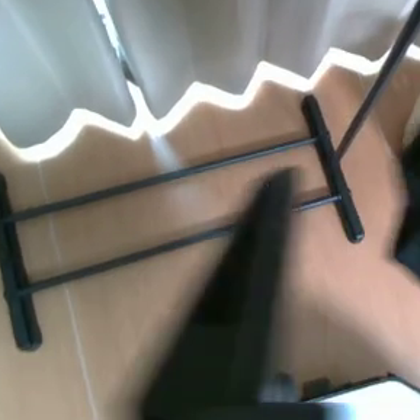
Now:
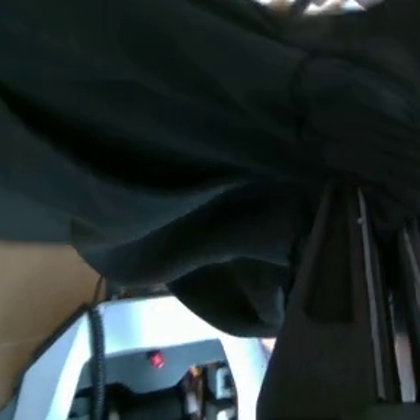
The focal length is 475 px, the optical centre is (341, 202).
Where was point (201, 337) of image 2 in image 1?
out of view
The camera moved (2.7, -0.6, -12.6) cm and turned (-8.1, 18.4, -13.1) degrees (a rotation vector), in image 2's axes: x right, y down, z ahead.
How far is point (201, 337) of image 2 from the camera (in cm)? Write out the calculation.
Same point in image 1: out of view, so can't triangulate
Depth by eye ~ 103.7 cm
